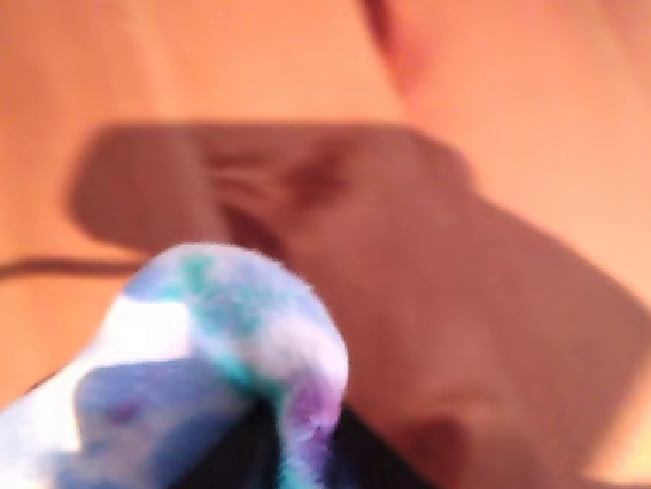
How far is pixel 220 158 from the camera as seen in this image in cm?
14.9

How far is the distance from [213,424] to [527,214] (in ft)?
0.282

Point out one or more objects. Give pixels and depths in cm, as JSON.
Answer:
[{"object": "sock", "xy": [209, 353], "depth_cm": 10.9}]

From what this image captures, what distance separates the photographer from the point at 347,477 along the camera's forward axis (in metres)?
0.100

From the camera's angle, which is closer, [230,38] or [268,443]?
[268,443]

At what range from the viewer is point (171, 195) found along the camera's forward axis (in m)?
0.147

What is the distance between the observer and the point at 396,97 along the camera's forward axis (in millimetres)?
154

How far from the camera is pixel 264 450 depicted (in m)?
0.105

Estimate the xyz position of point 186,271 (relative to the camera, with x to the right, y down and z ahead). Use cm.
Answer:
(-2.5, 0.5, 11.3)

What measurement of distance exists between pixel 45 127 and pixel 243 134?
1.82 inches

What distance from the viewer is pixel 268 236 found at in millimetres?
146

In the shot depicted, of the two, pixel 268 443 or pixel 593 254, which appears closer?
pixel 268 443

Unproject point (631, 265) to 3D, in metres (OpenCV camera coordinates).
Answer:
(0.068, 0.005, 0.148)

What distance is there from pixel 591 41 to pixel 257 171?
0.085 m

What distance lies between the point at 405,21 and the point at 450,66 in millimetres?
16

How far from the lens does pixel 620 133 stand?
0.508 ft

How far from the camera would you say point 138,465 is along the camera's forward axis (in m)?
0.105

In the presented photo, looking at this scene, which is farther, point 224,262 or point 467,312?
point 467,312
